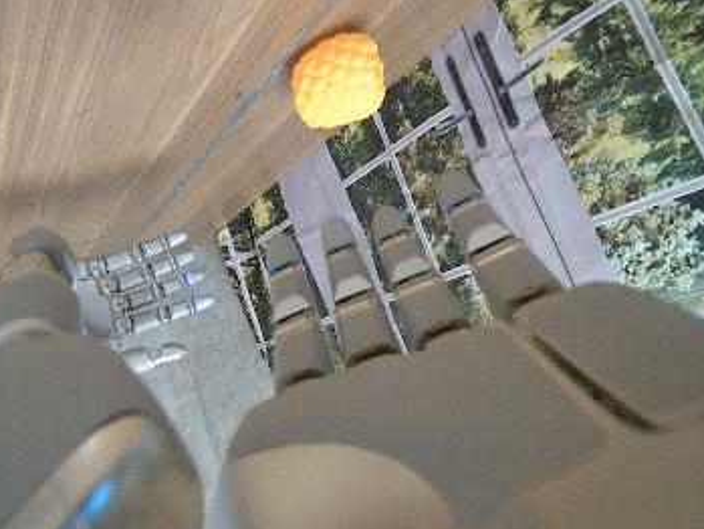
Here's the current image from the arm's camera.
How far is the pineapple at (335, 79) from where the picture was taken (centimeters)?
44.0 cm
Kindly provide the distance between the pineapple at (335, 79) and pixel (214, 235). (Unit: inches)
27.5 in
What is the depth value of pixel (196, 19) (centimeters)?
34.3 cm
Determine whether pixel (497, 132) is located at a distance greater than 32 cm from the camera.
yes
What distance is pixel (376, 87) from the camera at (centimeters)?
45.2 cm
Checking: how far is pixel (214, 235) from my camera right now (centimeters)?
105.3 cm
